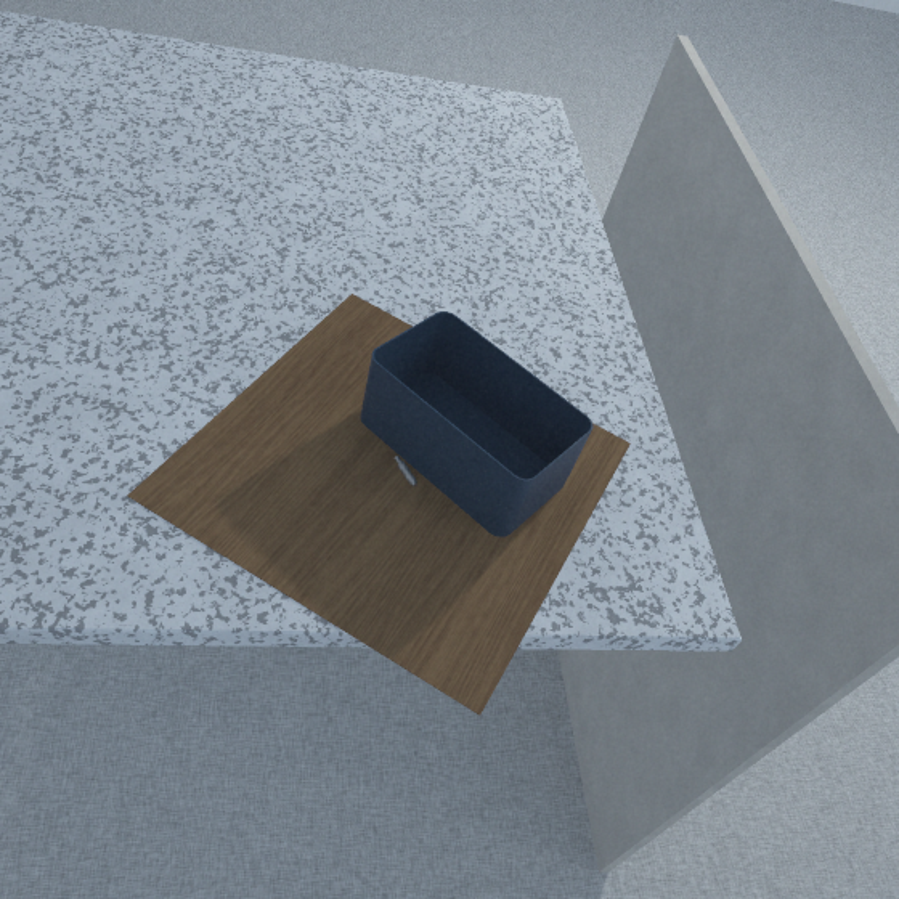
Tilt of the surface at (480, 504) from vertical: 0 deg
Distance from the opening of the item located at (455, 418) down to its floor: 9.6 cm
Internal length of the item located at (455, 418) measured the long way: 21.5 cm
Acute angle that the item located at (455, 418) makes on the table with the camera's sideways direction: 42 deg
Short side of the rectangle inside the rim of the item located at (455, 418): 12.2 cm
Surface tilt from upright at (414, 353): 0 deg
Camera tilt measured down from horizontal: 49 deg
